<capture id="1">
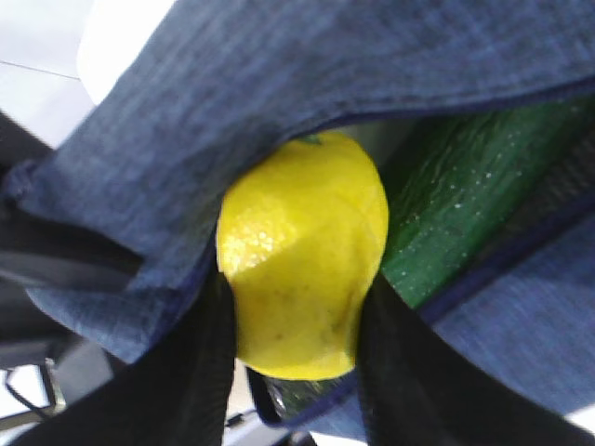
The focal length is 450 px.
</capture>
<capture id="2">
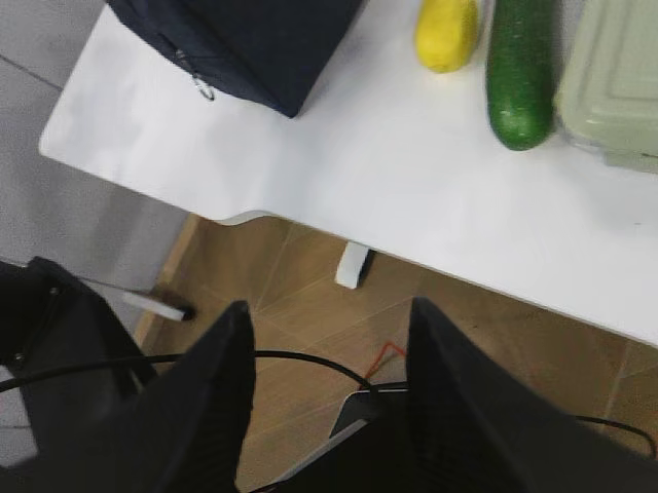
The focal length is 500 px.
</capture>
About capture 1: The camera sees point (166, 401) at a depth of 7 centimetres.
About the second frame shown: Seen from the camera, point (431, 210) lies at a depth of 37 centimetres.
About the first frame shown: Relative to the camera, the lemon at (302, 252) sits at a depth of 11 centimetres.
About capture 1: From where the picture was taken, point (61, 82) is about 109 centimetres away.
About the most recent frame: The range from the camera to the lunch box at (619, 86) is 27 centimetres.
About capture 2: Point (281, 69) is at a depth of 43 centimetres.
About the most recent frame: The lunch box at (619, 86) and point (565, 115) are 3 centimetres apart.
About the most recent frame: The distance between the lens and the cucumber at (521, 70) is 33 centimetres.
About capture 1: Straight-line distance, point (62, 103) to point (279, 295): 119 centimetres.
